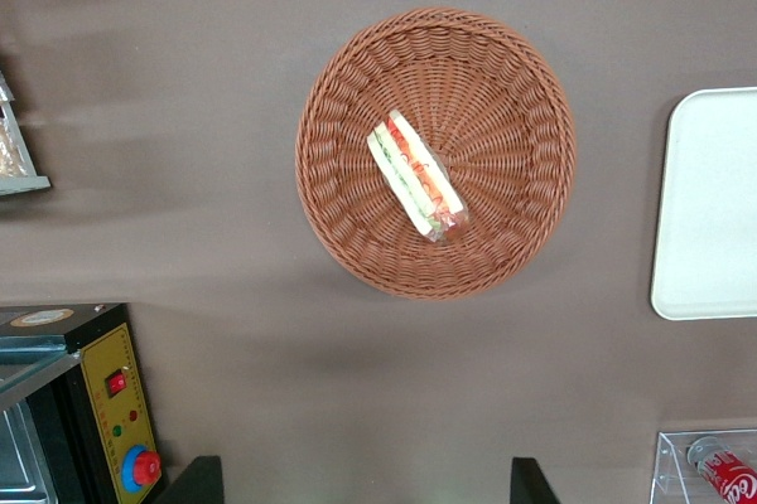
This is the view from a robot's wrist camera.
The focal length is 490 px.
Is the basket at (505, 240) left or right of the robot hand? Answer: Right
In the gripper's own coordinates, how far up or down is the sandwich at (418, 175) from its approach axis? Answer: Up: 128 mm
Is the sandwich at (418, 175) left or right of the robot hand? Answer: Right
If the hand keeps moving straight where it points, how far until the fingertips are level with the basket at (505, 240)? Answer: 416 mm
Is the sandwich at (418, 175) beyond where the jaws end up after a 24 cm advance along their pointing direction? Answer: Yes
